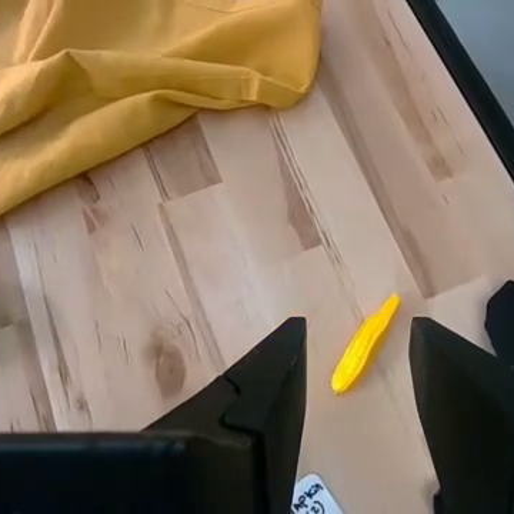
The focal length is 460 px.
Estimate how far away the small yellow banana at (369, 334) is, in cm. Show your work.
Real size ≈ 6.6 cm
Opposite edges: (336, 393), (392, 295)
Apparent size = √((392 - 336)² + (393 - 295)²) = 113 px
Distance = focal length × real size / apparent size = 460 × 6.6 / 113 = 26.9 cm
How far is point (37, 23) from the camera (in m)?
0.32
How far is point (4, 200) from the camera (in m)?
0.28
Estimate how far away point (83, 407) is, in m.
0.25
